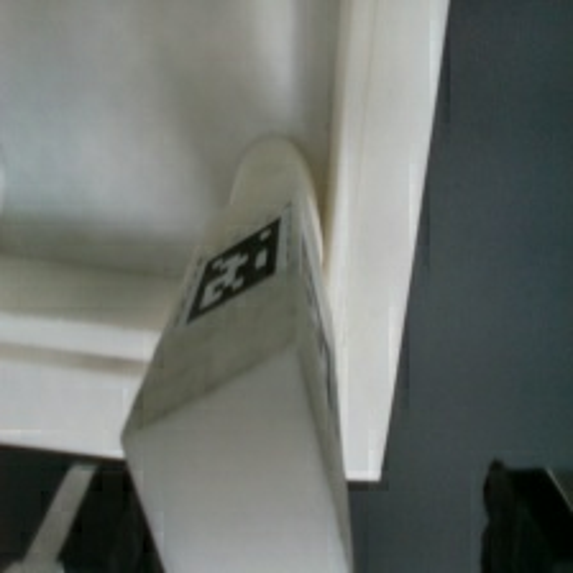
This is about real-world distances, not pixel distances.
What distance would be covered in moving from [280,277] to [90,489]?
4.2 centimetres

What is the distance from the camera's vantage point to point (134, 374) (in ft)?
0.452

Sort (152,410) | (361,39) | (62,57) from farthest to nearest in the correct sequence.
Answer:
(62,57), (361,39), (152,410)

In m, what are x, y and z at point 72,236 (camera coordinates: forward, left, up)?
(0.152, 0.082, 0.010)

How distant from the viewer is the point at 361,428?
0.478ft

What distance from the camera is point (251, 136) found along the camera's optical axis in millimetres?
146

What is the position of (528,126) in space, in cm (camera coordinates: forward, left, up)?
(15.2, -8.9, 3.3)

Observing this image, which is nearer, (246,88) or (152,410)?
(152,410)

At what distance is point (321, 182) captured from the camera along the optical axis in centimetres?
15.1

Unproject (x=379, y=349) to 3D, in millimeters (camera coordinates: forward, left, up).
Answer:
(138, -31, -13)

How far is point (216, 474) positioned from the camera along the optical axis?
0.215ft

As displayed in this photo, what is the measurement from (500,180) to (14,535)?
0.758 feet

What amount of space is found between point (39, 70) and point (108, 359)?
0.061 m

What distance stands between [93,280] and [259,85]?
73 mm

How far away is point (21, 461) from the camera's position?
179 millimetres

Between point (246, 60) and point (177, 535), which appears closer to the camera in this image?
point (177, 535)

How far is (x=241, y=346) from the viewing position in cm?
6.8

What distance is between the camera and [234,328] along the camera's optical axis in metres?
0.073

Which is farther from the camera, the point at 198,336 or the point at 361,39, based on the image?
the point at 361,39

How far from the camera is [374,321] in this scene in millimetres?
136

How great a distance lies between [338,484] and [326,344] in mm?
28

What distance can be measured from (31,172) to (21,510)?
0.096 m

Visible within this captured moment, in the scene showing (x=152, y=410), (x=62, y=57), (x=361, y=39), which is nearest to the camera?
(x=152, y=410)
